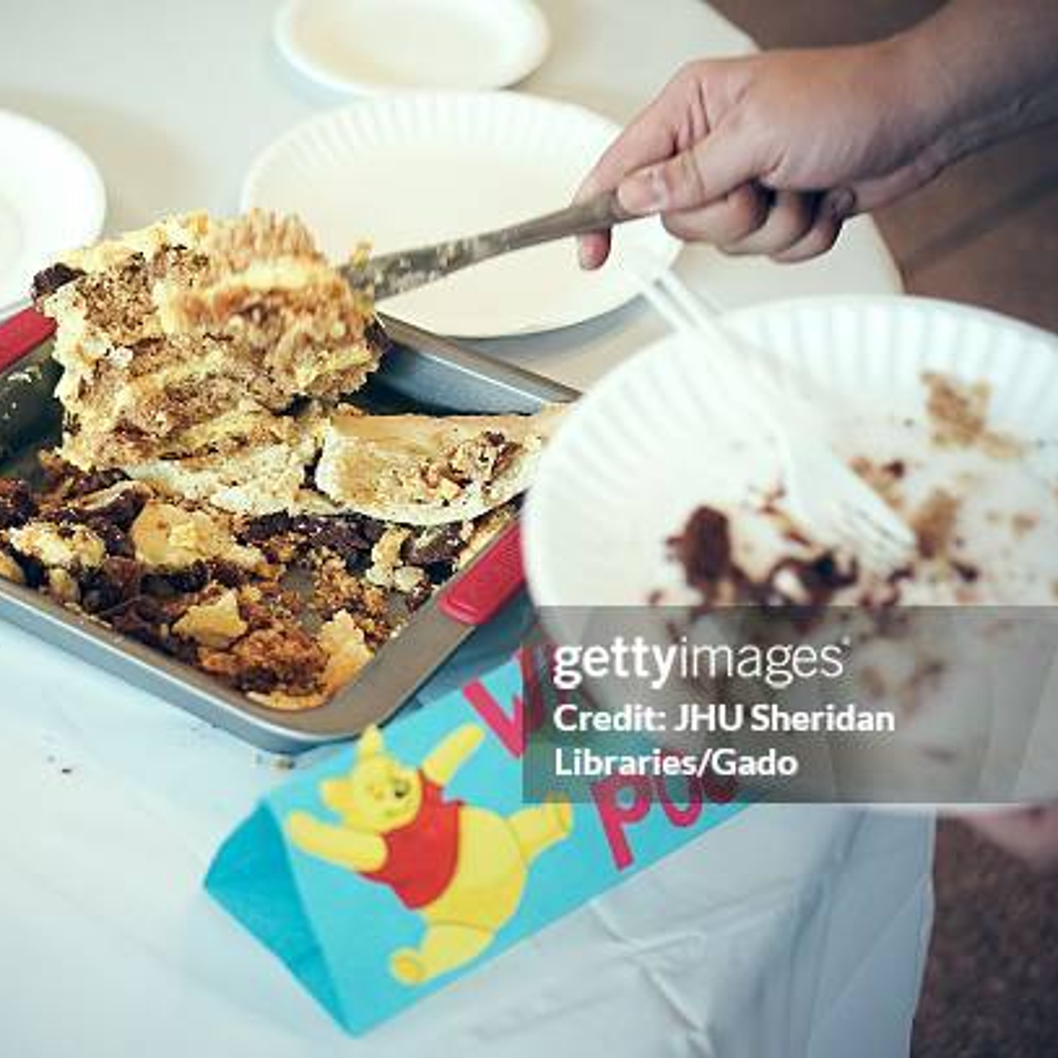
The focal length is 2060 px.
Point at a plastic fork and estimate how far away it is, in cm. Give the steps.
Pixel: (786, 427)
Edges: (638, 248), (898, 567)
Size in pixels = √((898 − 638)² + (567 − 248)²) = 412 px
Actual size ≈ 14.1 cm
Depth = focal length × actual size / size in pixels = 2060 × 14.1 / 412 = 70.5 cm
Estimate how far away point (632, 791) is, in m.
0.731
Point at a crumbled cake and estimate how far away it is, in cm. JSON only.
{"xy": [232, 464], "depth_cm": 85.7}
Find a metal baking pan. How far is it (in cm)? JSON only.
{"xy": [27, 425], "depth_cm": 88.5}
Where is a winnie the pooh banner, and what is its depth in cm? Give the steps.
Pixel: (435, 848)
Edges: (232, 911), (731, 791)
Size in pixels = √((731 − 232)² + (911 − 791)²) = 513 px
Actual size ≈ 17.5 cm
Depth = focal length × actual size / size in pixels = 2060 × 17.5 / 513 = 70.3 cm
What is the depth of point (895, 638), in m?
0.681
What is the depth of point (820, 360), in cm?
73.1
